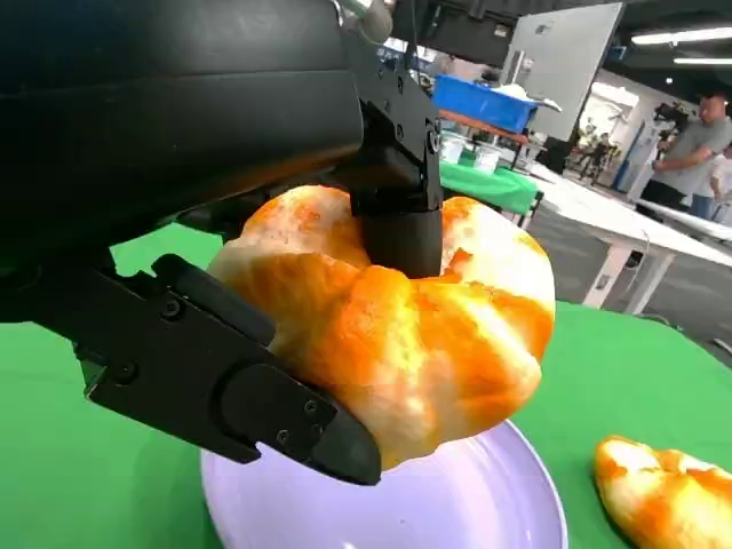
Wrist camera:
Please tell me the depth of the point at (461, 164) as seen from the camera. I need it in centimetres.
Looks like 106.6 cm.
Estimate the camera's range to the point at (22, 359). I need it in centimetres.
Close to 26.4 cm.
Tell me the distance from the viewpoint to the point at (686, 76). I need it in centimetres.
Looks like 464.6 cm.
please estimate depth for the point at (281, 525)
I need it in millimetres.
Estimated at 211 mm.
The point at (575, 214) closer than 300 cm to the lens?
Yes.
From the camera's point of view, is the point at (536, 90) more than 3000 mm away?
No.
